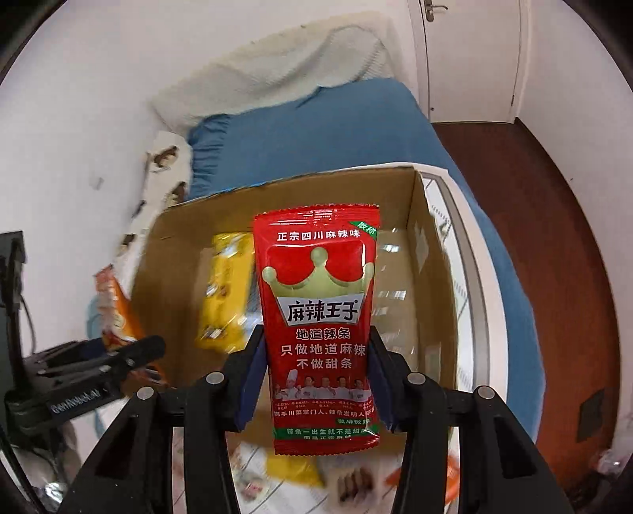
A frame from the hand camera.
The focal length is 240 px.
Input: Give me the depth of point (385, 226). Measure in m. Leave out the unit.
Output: 0.304
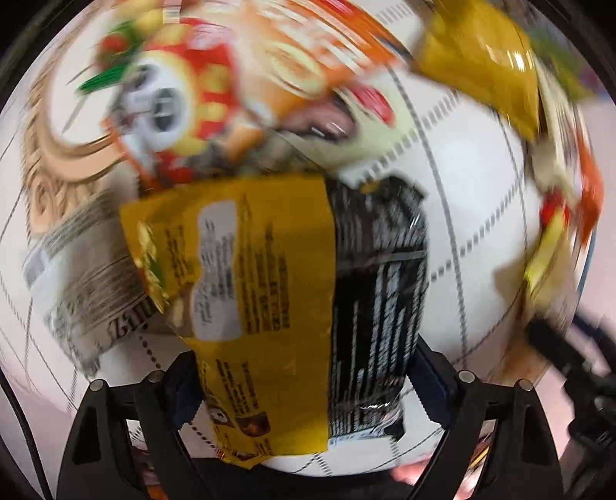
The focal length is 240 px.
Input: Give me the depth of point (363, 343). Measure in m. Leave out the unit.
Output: 0.070
